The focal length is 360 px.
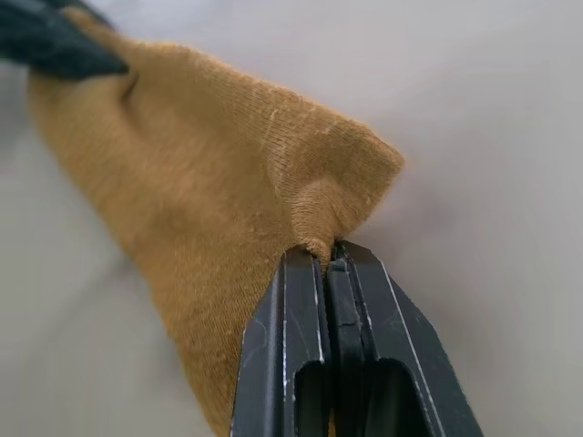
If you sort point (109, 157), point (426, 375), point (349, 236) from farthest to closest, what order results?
1. point (109, 157)
2. point (349, 236)
3. point (426, 375)

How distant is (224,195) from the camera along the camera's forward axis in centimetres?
11.2

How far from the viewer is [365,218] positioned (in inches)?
3.65

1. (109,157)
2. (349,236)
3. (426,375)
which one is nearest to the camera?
(426,375)

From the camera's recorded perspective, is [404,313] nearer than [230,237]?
Yes

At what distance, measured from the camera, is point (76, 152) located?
14.0 cm

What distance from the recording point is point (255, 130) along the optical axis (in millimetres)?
107

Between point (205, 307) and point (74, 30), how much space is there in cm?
14.0

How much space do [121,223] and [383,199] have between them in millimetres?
88

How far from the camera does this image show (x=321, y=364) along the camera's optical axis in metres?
0.057

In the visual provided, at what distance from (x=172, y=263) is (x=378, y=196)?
0.213ft

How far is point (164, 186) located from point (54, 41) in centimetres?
9.2

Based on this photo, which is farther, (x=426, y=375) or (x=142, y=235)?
(x=142, y=235)

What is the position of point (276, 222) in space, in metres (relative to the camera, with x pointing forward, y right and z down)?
(0.096, -0.003, 0.001)

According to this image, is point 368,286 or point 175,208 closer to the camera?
point 368,286

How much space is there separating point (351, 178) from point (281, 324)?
45mm

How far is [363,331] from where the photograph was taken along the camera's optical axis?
62mm

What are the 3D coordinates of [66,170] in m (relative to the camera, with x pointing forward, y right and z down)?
(0.144, -0.089, -0.019)

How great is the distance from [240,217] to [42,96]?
4.85 inches

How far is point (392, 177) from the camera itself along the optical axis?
0.309ft

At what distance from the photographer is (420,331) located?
6.1 cm

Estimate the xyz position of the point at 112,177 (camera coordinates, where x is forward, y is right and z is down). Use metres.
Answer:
(0.132, -0.064, -0.015)

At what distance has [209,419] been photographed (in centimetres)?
8.9
